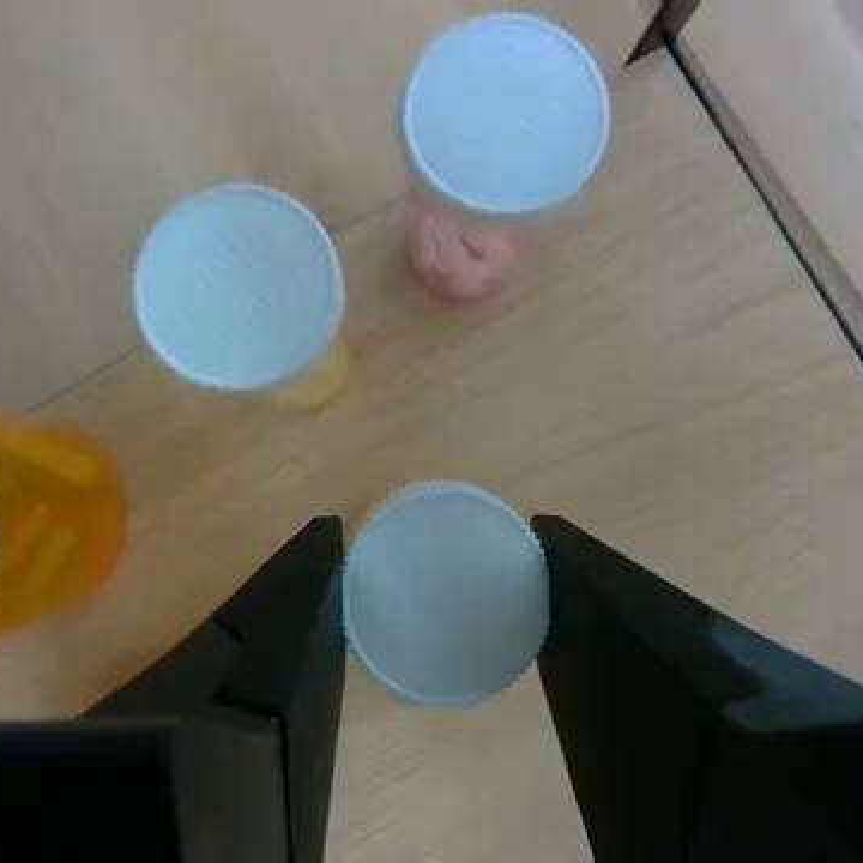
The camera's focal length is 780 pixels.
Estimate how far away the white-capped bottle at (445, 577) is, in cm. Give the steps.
Physical span: about 2.8 cm
Edges: (445, 480), (445, 708)
Apparent span = 708 - 480 = 228 px
Distance = focal length * physical span / apparent span = 780 * 2.8 / 228 = 9.6 cm
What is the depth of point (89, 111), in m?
0.206
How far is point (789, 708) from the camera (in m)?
0.059
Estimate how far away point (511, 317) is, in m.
0.156
